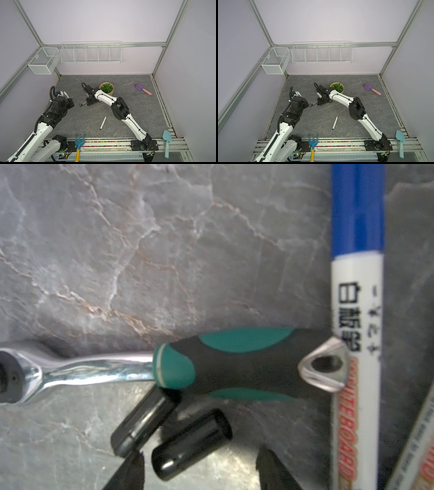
Q: Should the end effector go left or right so it's aligned with the capped pens at (356, 384)?
A: right
Q: Must the jaws be moved left so they line up with the wrench at (98, 366)?
A: yes
